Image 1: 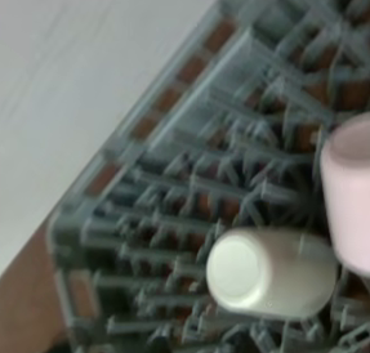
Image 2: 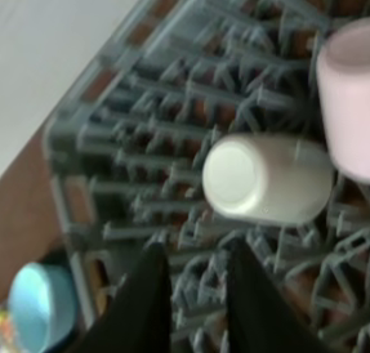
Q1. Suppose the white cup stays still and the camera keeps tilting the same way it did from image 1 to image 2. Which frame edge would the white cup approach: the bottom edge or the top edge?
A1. The top edge.

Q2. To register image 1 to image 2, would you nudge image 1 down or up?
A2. Up.

